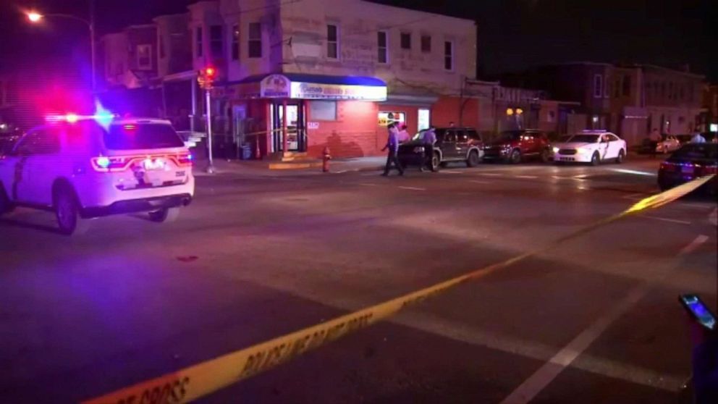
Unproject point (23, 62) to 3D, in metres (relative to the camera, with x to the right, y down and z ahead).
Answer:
(-21.36, -8.87, 46.75)

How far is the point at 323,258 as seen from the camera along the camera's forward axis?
10.0 meters

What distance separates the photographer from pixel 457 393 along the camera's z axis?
16.9ft

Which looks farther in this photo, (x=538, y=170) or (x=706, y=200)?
(x=538, y=170)

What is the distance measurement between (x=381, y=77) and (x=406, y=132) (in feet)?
12.4

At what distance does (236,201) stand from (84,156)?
5547 millimetres

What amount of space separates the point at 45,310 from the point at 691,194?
19.9 ft

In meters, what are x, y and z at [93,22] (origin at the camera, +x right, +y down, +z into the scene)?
(-10.33, -6.96, 28.52)

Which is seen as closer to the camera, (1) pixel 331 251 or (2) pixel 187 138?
(1) pixel 331 251

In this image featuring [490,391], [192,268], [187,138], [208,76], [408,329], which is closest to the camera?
[490,391]

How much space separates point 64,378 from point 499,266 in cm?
575

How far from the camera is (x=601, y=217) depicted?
1434 cm

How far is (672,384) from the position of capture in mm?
5391

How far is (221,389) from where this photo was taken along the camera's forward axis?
5.18 m

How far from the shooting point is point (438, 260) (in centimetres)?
990

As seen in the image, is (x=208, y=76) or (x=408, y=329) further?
(x=208, y=76)

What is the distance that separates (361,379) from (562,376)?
150cm

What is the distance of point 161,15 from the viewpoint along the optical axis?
3909 centimetres

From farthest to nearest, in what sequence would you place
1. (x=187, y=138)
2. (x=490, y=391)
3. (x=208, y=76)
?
(x=187, y=138)
(x=208, y=76)
(x=490, y=391)

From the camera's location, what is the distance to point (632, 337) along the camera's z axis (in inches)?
256

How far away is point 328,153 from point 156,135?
16.0 meters

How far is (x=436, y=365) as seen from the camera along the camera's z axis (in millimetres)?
5723

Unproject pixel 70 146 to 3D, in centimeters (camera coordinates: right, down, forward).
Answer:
(-465, -89, 1184)
